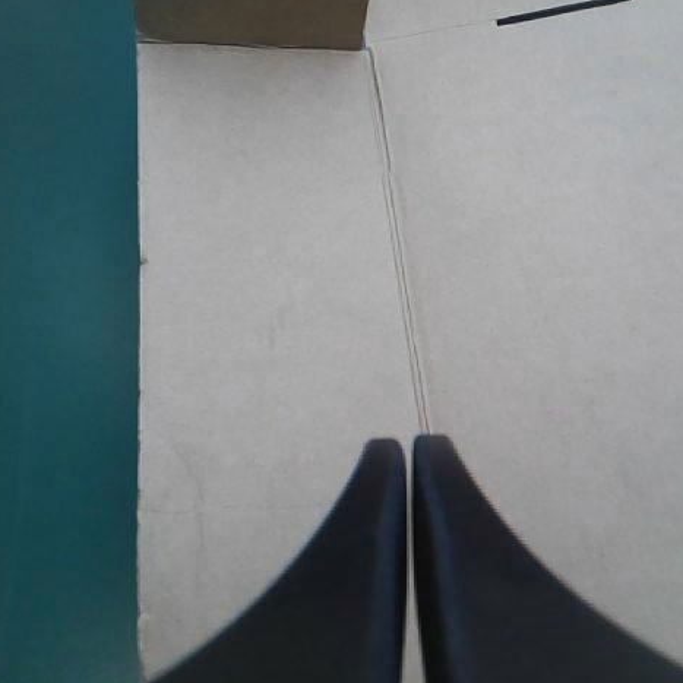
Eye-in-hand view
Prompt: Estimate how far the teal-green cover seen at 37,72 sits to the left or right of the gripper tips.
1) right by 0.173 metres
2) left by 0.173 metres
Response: 2

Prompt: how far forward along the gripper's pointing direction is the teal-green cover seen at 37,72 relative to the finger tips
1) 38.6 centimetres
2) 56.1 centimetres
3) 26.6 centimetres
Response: 3

